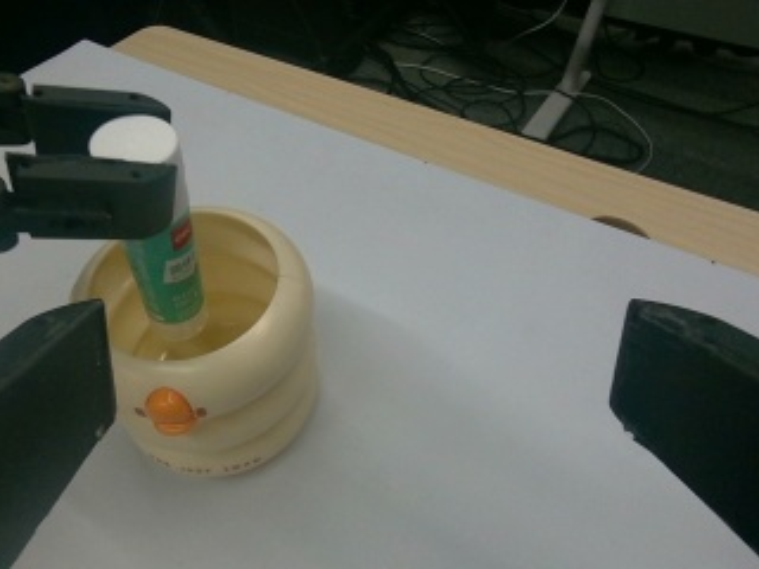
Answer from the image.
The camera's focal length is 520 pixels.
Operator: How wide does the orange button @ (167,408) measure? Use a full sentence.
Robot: Edge to edge, the orange button @ (167,408) spans 1.4 centimeters.
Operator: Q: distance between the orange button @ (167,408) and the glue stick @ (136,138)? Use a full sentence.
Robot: A string stretched from the orange button @ (167,408) to the glue stick @ (136,138) would measure 9.2 centimeters.
